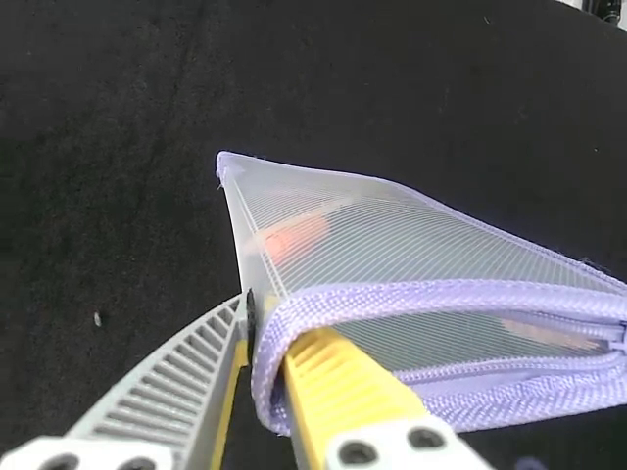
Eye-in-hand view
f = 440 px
I'd like the distance from the camera to the spot at pixel (145, 287). No need to be exact.
roughly 26 cm
Using depth, how far is the spot at pixel (408, 153) from the spot at pixel (19, 300)? No need to be exact.
roughly 25 cm
Let me check the distance from the spot at pixel (145, 287) to the spot at pixel (66, 183). No need to be exact.
roughly 8 cm
Let me know the depth of the spot at pixel (19, 300). No need to be exact.
roughly 24 cm
Tell me the distance from the camera to the spot at pixel (224, 213). No need to be exact.
roughly 27 cm
If I'm looking through this camera, how far away is the spot at pixel (408, 153)? No need to be exact.
roughly 30 cm
